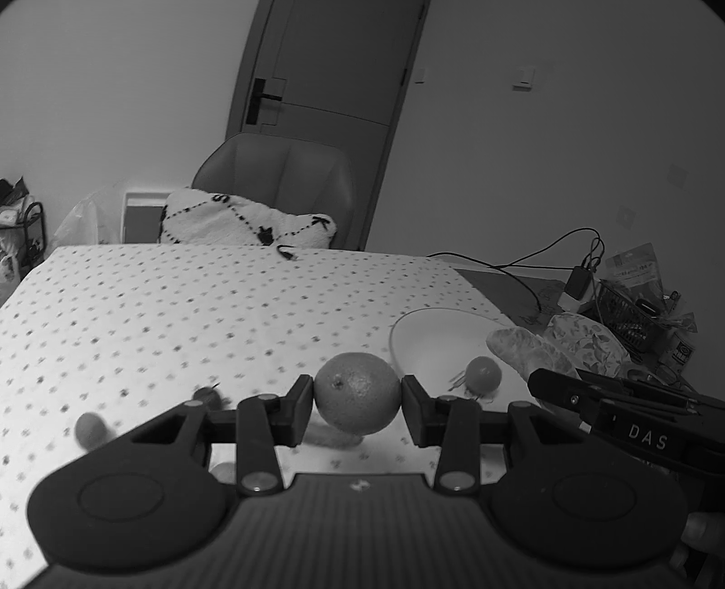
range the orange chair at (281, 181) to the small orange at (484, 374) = 32.9 inches
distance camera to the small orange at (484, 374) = 12.0 inches
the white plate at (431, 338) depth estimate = 14.5 inches
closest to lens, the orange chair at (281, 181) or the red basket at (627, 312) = the red basket
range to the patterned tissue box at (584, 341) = 15.8 inches
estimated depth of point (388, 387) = 5.4 inches
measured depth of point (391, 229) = 69.4 inches
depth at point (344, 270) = 20.6 inches
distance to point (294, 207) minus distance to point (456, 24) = -9.1 inches
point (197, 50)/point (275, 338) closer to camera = point (275, 338)
